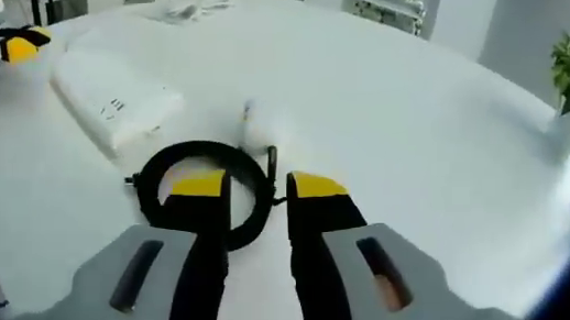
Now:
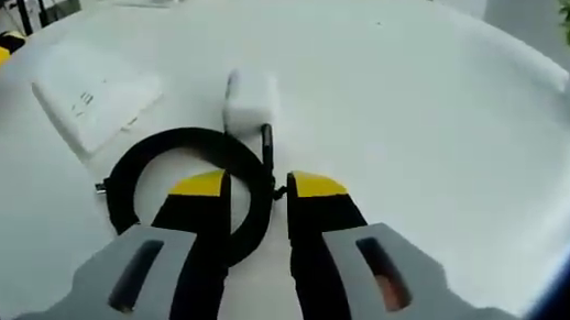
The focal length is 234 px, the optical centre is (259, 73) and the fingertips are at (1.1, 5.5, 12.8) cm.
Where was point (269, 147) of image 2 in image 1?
[274, 164]
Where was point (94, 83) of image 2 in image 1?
[119, 90]
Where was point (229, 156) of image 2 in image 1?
[239, 167]
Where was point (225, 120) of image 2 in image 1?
[240, 139]
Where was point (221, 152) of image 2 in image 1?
[233, 163]
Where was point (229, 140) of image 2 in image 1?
[241, 155]
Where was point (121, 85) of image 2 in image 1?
[146, 95]
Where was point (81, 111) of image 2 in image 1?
[112, 115]
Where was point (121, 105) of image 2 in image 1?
[148, 113]
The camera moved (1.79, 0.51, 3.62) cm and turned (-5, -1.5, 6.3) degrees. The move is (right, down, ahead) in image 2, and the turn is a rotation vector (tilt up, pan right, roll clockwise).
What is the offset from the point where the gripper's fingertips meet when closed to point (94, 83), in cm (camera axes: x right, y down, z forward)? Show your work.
Match in image 1: (119, 90)
Lens distortion: too large to triangulate
Estimated depth ≈ 16.2 cm
Right of the camera ≈ -14.0 cm
Down from the camera ≈ 0.8 cm
From the fingertips = (right, down, depth) - fingertips = (-14.0, 0.8, 16.2) - (1.1, 5.5, 12.8) = (-15.1, -4.7, 3.4) cm
Between the fingers? no
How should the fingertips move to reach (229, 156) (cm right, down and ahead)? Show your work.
Match in image 1: (239, 167)
Lens distortion: too large to triangulate
Estimated depth ≈ 13.4 cm
Right of the camera ≈ -1.8 cm
Down from the camera ≈ 5.0 cm
From the fingertips = (right, down, depth) - fingertips = (-1.8, 5.0, 13.4) - (1.1, 5.5, 12.8) = (-2.9, -0.5, 0.6) cm
Between the fingers? maybe
